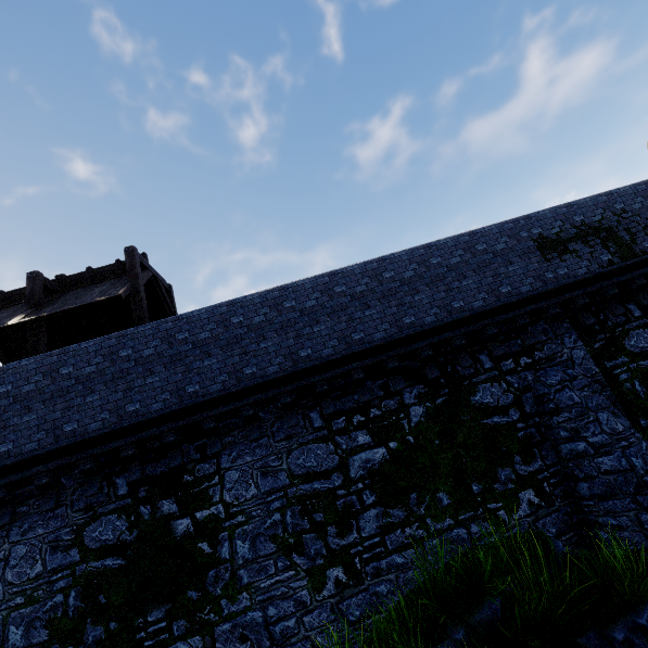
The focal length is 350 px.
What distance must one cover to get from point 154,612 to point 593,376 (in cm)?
1237

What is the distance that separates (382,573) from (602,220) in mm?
11948

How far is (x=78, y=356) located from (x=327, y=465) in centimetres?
710

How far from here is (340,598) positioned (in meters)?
7.85

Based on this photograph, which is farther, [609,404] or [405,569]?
[609,404]

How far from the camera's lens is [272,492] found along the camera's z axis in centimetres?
861

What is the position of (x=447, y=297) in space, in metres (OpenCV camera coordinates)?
(3.54, -0.74, 9.82)

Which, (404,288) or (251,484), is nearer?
(251,484)

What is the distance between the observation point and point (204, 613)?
25.6 ft

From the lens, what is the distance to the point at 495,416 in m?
9.17

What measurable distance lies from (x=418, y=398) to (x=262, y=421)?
4212 millimetres

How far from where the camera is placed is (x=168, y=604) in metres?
7.87

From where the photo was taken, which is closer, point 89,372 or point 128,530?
point 128,530

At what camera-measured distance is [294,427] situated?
9128mm

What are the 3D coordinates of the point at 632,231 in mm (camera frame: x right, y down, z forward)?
(9580, -2861, 10531)

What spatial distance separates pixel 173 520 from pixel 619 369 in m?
12.4

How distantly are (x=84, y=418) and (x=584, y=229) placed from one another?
15105mm

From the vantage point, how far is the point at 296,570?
8.05 metres

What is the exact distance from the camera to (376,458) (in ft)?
29.0

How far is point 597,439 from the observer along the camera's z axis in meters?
8.09

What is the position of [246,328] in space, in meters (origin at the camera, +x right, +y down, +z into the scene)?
(-2.10, 0.12, 9.56)
